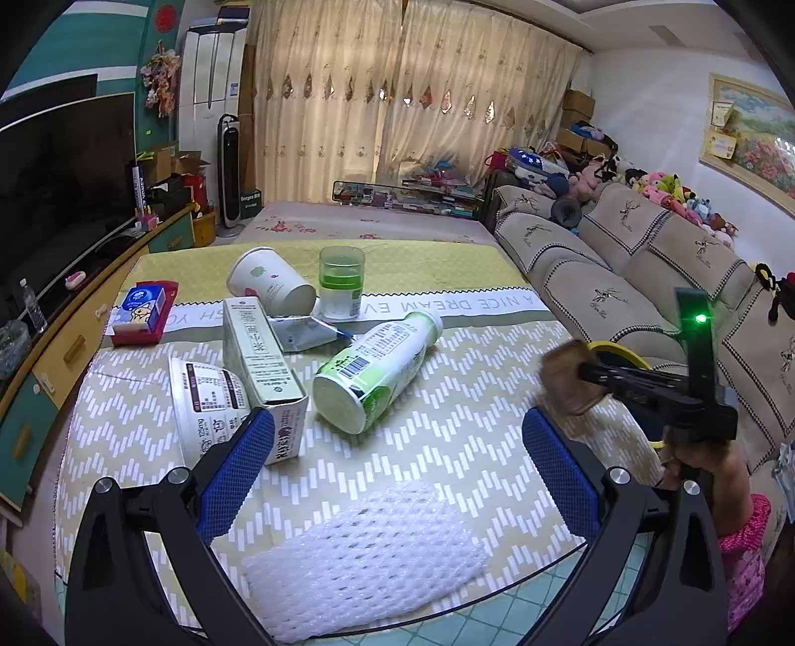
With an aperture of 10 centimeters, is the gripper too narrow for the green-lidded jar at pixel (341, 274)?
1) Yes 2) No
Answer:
2
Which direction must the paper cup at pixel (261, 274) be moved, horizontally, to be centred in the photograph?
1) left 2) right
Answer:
2
